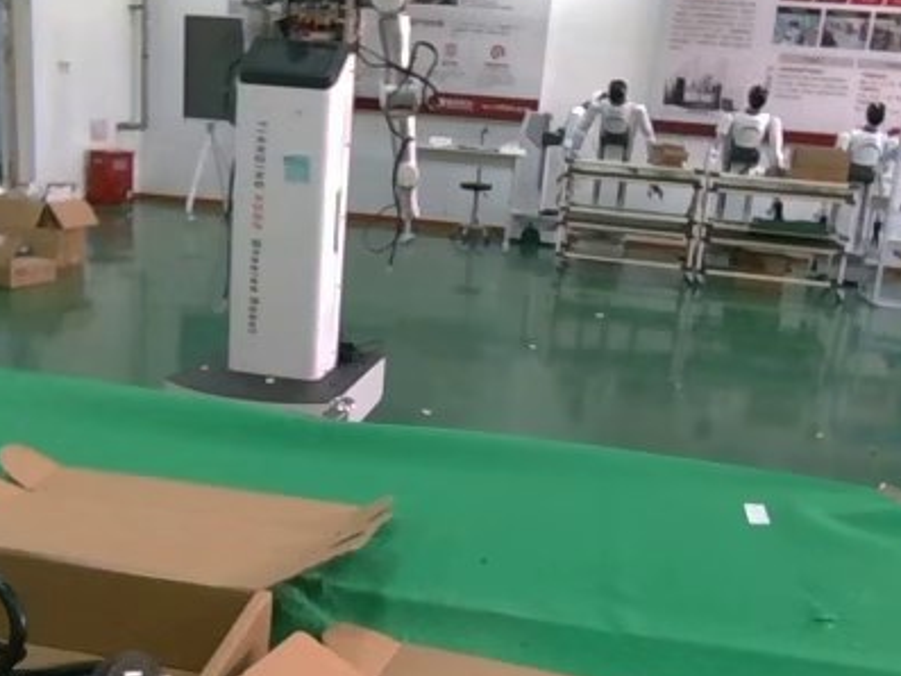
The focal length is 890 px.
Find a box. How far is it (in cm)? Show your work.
Position in the image: (815, 164)
Endpoints: (791, 161), (850, 168)
Span in the image = sqrt((850 - 791)^2 + (168 - 161)^2) = 59 px
True span: about 35.2 cm
Depth = focal length * true span / span in the image = 890 * 35.2 / 59 = 531.0 cm
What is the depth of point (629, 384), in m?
3.75
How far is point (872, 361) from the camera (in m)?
4.33
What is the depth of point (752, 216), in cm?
577.1
